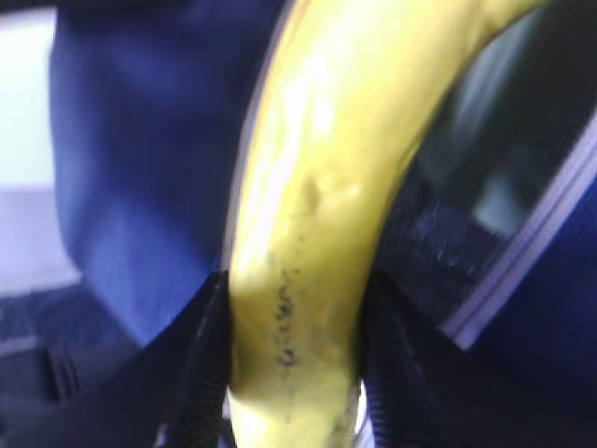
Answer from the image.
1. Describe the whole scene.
A curved yellow banana with a few brown spots fills the middle of the view, with dark gripper fingers on either side of its lower part. Behind it are blurry dark blue and black surfaces, with a pale area at the left.
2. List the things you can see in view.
A banana, dark gripper fingers, and blurry dark blue, black and pale surfaces are in view.
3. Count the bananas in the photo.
One banana.
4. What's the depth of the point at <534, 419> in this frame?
2.4 inches
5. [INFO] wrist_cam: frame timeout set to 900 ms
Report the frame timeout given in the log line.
The frame timeout is 900 ms.
